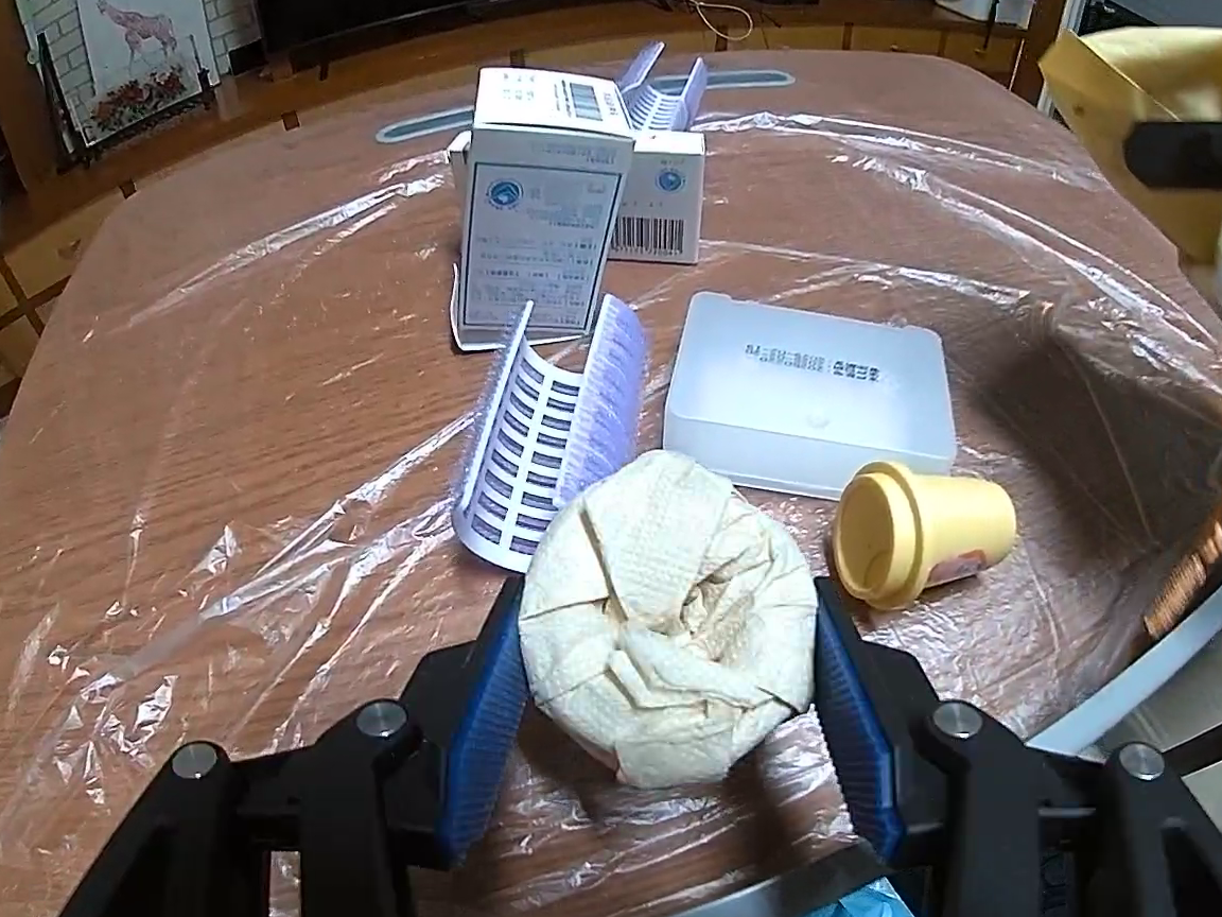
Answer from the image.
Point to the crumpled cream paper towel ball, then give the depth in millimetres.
(666, 612), 100mm

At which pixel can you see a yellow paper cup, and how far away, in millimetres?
(921, 529), 135mm

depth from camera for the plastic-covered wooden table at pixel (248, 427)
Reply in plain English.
About 187mm from the camera.

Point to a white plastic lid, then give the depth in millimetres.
(808, 390), 169mm

